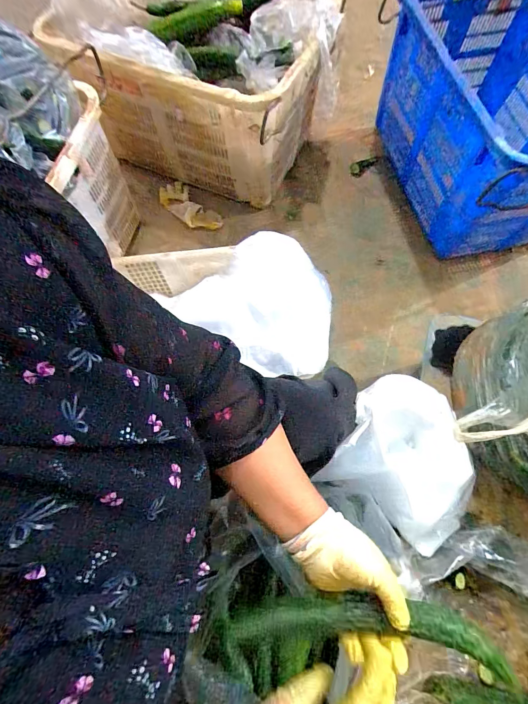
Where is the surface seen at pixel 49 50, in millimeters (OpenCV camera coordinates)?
(-458, -645, 711)

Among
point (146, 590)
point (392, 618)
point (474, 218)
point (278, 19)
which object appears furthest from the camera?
point (474, 218)

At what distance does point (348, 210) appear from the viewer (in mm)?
1032

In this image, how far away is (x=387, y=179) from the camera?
106.5 centimetres

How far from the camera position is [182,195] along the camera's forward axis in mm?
997

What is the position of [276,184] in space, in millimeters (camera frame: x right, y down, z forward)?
(38, -507, 1006)

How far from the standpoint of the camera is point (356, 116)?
43.71 inches

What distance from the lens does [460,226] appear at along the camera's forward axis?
0.84 meters

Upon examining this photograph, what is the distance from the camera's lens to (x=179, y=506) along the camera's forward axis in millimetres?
239

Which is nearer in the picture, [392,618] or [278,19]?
[392,618]

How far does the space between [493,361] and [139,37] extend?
0.93 metres

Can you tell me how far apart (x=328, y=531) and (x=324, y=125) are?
110.3 centimetres

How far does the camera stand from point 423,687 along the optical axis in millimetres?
511

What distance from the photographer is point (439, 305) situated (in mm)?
913

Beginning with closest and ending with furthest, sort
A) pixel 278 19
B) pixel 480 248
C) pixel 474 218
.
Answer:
pixel 278 19 → pixel 474 218 → pixel 480 248

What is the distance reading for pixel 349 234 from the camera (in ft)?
3.31

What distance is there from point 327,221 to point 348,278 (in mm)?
203

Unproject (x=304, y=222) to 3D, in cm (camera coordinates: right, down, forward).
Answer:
(12.3, -39.7, 101.8)

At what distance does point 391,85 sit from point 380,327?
77.9 centimetres

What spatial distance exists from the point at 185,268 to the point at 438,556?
800mm

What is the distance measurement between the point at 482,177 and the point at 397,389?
1.691ft

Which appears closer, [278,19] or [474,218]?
[278,19]

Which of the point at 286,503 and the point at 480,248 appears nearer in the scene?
the point at 286,503
